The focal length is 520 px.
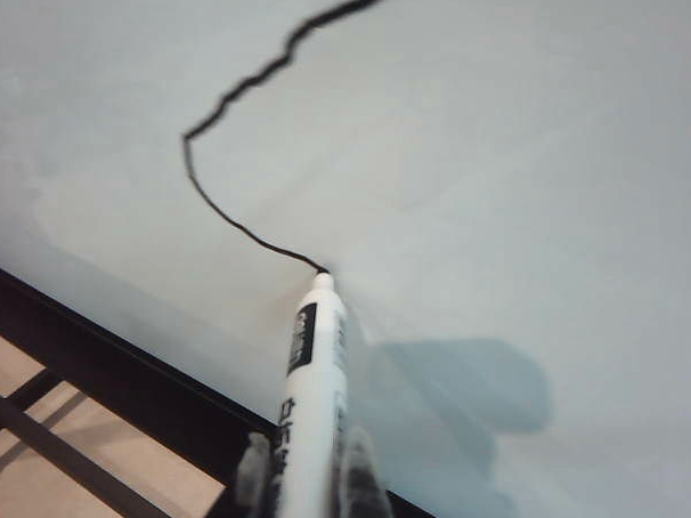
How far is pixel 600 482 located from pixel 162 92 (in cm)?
19.3

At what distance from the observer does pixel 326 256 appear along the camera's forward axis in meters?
0.18

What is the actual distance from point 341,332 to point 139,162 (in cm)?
12.4

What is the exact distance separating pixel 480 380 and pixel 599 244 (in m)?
0.07

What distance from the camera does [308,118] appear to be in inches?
5.83

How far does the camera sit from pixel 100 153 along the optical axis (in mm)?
222

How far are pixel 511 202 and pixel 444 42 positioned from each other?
1.63 inches

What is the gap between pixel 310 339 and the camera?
12.7 cm

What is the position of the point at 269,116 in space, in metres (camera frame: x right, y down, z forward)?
(-0.023, -0.043, 0.156)

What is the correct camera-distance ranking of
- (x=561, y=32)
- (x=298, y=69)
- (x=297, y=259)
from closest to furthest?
(x=561, y=32) < (x=298, y=69) < (x=297, y=259)

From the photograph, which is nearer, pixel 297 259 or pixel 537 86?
pixel 537 86

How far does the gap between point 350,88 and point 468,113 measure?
32mm

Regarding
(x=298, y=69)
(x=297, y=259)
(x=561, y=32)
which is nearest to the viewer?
(x=561, y=32)

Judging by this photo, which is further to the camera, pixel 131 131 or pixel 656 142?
pixel 131 131

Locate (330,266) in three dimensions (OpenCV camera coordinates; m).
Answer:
(-0.005, 0.003, 0.179)

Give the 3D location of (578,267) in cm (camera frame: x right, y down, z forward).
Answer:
(5.8, 0.2, 12.8)

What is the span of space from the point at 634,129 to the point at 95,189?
0.22m

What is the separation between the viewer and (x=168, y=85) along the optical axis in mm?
173

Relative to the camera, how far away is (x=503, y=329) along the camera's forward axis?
5.99 inches

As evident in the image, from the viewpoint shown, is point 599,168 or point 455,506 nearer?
point 599,168

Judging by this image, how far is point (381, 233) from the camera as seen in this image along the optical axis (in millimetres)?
157

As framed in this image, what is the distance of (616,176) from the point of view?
0.366ft

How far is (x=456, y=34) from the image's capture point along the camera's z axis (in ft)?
0.37
